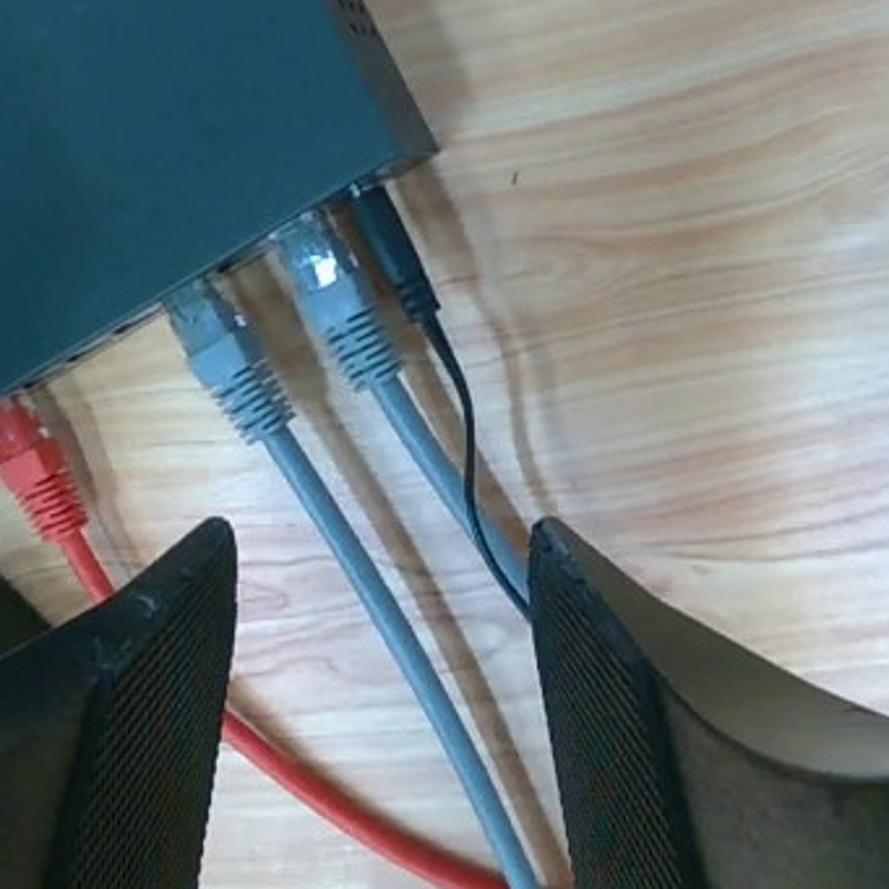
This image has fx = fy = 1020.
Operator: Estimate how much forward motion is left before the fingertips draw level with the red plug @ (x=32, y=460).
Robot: 2.3 inches
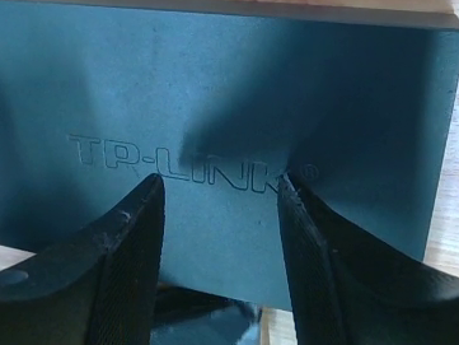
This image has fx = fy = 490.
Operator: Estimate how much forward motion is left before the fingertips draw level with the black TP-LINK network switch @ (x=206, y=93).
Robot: 0.7 inches
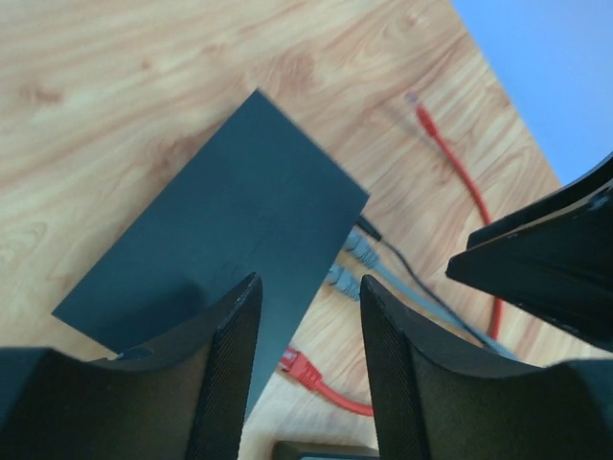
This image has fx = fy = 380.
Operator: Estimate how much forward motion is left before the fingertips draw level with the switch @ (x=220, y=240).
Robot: 1.6 inches
